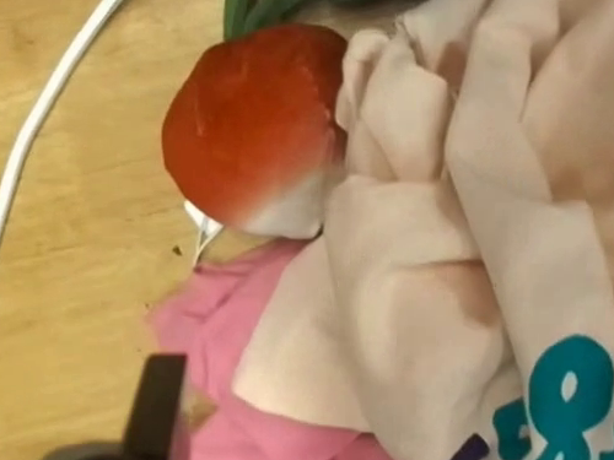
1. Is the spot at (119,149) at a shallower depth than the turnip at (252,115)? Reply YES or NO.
NO
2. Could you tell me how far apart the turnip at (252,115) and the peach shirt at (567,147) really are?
~11.2cm
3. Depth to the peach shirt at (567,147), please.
~32.4cm
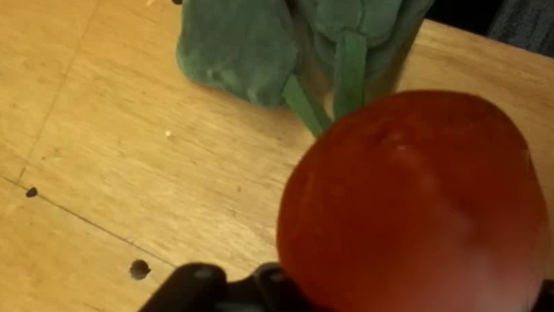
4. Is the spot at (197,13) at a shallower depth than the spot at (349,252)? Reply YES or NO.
NO
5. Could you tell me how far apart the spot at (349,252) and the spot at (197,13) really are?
~14.7cm
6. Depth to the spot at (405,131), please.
~11.4cm
